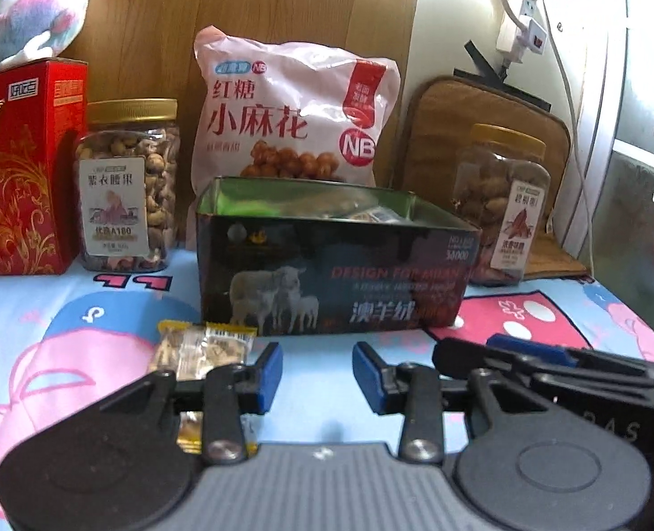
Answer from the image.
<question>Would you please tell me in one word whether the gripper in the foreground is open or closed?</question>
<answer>Open</answer>
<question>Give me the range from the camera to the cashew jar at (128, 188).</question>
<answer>Roughly 23.5 centimeters from the viewpoint.</answer>
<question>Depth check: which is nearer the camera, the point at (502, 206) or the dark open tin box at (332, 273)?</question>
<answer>The dark open tin box is the nearer one.</answer>
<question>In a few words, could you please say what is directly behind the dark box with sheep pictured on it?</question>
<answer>A pink snack bag</answer>
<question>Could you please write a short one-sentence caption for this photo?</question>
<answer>A robot gripper faces a table of packaged snacks, jars of nuts and an open dark box.</answer>
